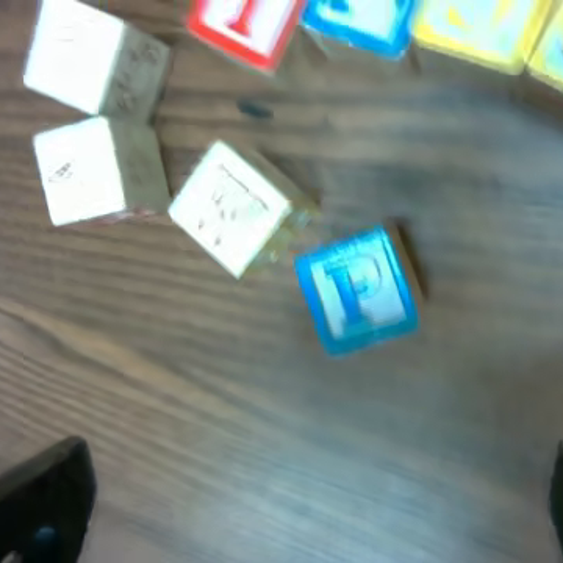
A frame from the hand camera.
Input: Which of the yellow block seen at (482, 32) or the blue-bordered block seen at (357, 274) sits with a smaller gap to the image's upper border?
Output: The yellow block.
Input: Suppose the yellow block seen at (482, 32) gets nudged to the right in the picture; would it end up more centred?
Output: No.
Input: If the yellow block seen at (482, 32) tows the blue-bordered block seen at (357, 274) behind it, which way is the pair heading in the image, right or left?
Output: Right.
